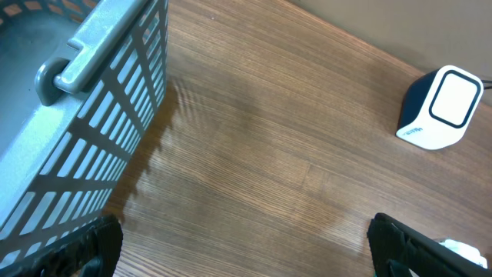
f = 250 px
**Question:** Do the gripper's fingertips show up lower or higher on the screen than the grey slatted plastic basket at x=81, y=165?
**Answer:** In the photo, the gripper's fingertips appear lower than the grey slatted plastic basket at x=81, y=165.

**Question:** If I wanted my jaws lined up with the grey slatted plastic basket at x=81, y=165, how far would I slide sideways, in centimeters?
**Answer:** 11.0 cm left.

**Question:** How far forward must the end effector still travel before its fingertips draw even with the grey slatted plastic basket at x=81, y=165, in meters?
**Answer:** 0.070 m from the fingertips.

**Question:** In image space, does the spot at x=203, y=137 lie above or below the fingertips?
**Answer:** In the photo, the spot at x=203, y=137 is above the fingertips.

